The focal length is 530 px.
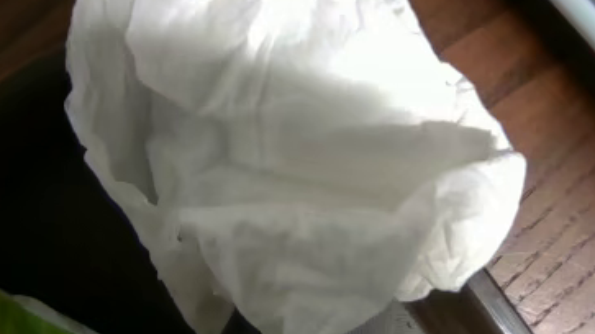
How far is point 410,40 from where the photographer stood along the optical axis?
69 millimetres

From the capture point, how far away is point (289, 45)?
0.220 feet

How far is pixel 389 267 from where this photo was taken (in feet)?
0.242

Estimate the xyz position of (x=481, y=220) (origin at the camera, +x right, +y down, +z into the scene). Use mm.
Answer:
(24, 7, 72)

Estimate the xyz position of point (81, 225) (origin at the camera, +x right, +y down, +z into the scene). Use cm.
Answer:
(-4.3, 1.2, 10.6)

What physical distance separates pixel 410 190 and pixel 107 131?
44mm

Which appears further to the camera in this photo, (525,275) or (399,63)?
(525,275)

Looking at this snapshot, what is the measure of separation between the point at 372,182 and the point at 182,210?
2.7 cm

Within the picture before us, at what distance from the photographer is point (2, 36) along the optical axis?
0.102 metres

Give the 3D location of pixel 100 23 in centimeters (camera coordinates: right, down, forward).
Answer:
(-2.7, -2.0, 7.2)

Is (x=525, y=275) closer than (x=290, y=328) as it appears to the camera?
No

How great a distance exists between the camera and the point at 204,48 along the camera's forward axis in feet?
0.224

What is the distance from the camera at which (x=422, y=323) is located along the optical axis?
11.1 centimetres

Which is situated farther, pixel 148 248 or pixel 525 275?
pixel 525 275

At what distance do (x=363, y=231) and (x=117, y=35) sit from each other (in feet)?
0.141

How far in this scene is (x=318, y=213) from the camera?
73 millimetres

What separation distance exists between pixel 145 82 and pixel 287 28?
0.84 inches

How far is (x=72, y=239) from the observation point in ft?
0.347

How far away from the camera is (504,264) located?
0.112m
